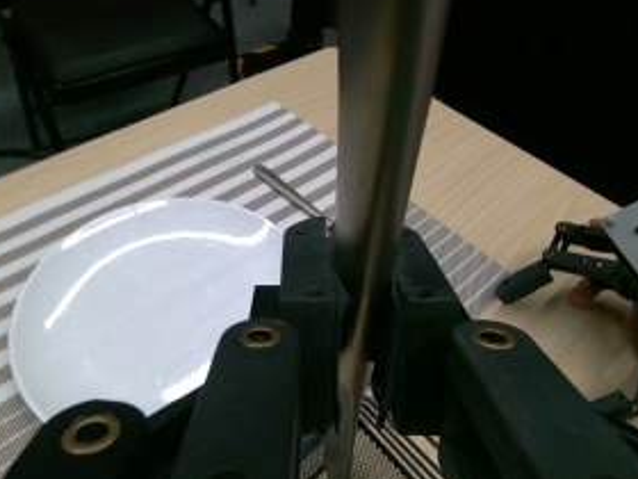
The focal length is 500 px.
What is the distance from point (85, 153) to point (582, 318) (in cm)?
43.5

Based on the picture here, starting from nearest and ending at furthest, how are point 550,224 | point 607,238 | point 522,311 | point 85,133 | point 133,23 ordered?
point 607,238, point 522,311, point 550,224, point 133,23, point 85,133

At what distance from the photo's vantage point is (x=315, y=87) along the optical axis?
546 millimetres

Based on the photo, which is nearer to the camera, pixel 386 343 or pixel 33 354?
pixel 386 343

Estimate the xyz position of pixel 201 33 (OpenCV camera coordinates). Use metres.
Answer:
(-0.246, -0.432, 1.025)

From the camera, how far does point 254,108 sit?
51.0 cm

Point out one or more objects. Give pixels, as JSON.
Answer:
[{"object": "knife", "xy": [377, 181]}]

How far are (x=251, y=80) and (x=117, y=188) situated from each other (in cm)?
20.7

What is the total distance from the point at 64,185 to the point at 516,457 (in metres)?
0.43

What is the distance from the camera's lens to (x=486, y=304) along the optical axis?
373 millimetres

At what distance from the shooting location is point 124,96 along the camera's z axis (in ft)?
5.17

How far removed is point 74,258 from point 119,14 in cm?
87.9

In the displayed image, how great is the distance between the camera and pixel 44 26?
0.97 m

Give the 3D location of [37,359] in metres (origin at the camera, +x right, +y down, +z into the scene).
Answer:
(-0.172, 0.073, 0.297)

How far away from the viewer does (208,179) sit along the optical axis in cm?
43.3

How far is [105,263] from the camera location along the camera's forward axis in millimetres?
355

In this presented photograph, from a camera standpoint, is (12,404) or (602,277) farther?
(602,277)

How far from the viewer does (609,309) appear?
380 millimetres
